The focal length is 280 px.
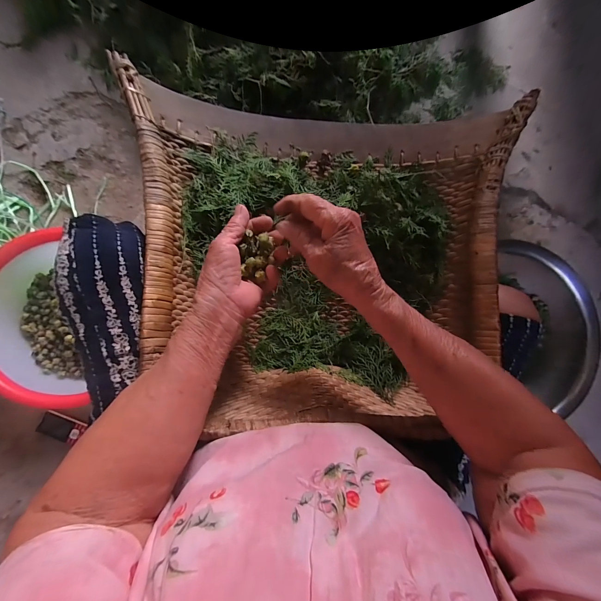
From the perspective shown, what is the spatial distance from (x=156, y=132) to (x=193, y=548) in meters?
0.41

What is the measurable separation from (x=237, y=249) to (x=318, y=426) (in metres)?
0.20

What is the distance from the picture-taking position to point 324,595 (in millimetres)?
169

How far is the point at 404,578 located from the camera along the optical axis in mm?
171

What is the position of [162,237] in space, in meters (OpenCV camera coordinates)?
(-0.154, -0.070, 0.308)

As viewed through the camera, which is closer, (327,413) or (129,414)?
(129,414)

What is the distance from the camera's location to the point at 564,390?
0.69 metres

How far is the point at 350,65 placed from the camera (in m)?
0.71

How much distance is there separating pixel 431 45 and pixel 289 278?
0.91 metres

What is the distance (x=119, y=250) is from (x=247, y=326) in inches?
7.28

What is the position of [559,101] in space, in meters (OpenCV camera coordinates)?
(0.814, -0.625, 0.870)

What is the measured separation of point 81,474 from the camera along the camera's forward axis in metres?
0.20

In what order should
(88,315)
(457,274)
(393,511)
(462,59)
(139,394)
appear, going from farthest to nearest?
(462,59) → (457,274) → (88,315) → (139,394) → (393,511)

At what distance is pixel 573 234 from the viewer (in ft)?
2.81

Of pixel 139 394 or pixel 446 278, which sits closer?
pixel 139 394

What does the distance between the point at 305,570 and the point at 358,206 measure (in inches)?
14.86

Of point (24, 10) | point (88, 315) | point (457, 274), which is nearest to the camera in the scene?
point (88, 315)

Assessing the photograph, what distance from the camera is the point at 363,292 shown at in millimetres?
258

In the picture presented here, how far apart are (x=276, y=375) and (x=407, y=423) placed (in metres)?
0.18

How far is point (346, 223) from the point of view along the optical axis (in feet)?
0.83

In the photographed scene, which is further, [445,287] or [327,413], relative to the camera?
[445,287]

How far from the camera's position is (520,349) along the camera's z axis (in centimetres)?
33.3

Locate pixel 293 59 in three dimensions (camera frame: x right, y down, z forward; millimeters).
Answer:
(-17, -579, 666)
